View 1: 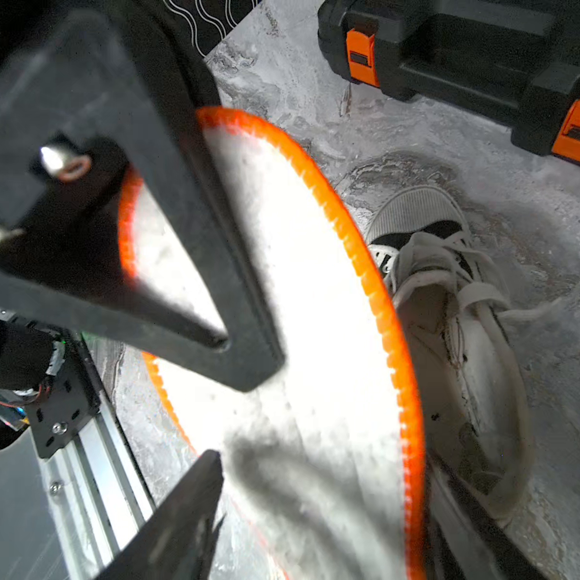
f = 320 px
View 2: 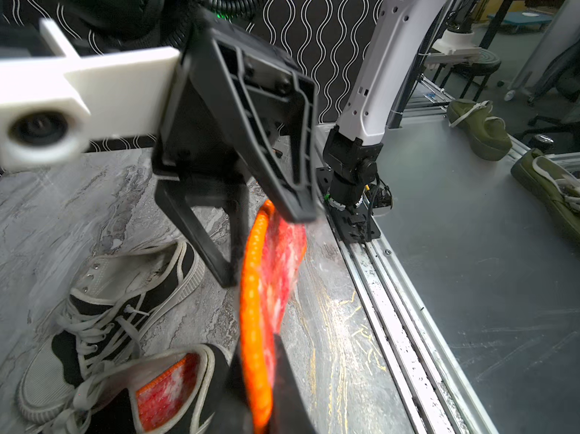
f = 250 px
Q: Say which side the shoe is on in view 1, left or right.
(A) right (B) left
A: A
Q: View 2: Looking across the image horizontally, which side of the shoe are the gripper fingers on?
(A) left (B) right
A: B
